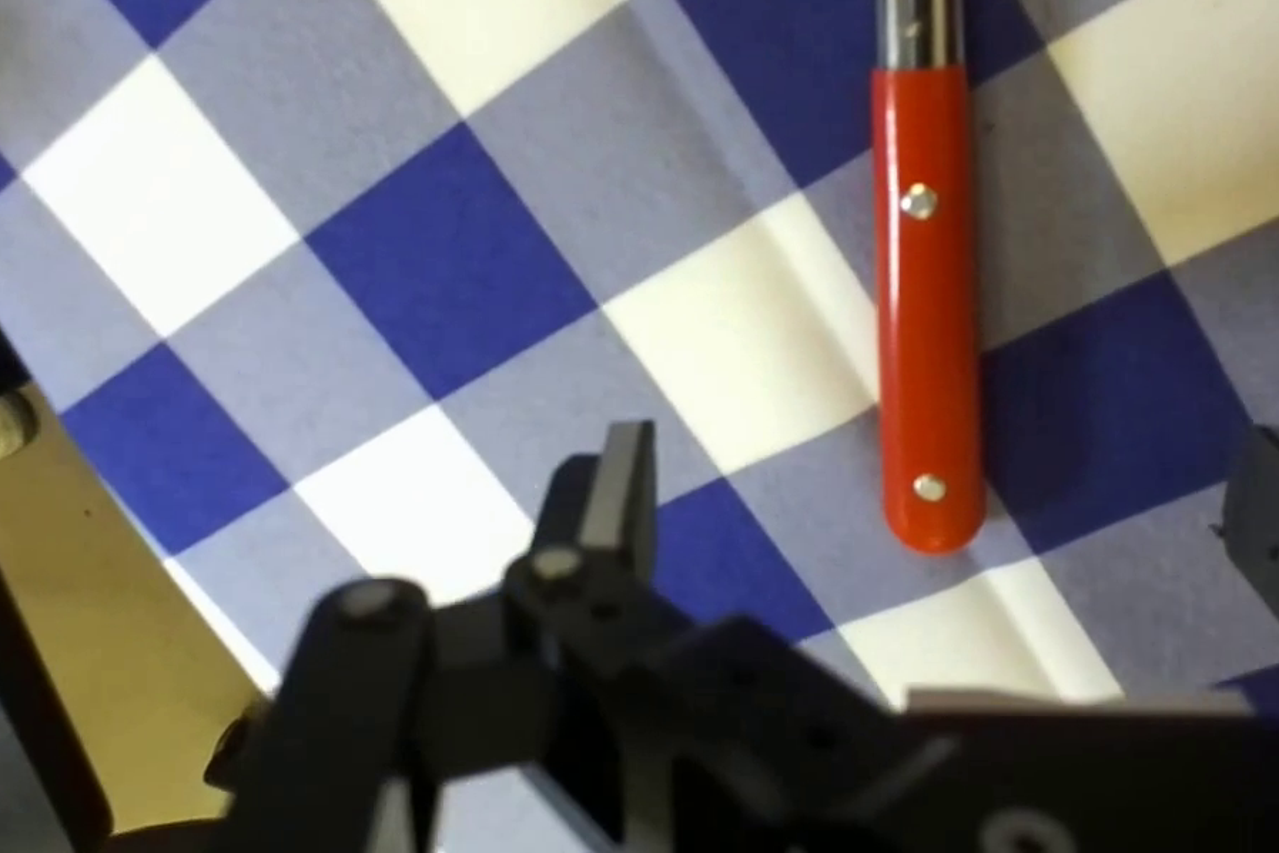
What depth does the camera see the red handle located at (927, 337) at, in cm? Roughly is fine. about 17 centimetres
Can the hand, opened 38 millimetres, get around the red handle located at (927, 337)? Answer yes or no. yes
